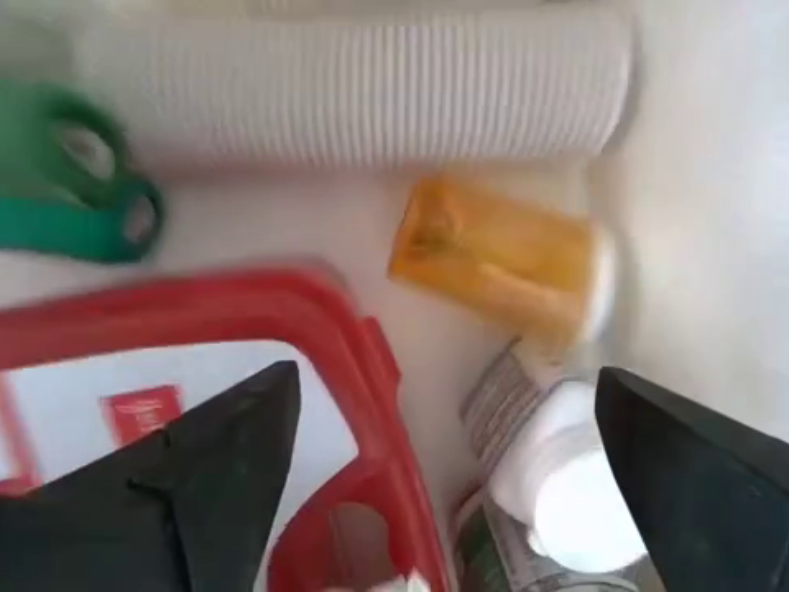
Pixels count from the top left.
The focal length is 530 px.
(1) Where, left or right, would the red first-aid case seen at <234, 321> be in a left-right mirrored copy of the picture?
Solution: right
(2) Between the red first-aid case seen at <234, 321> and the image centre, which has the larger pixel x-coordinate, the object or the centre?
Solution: the centre
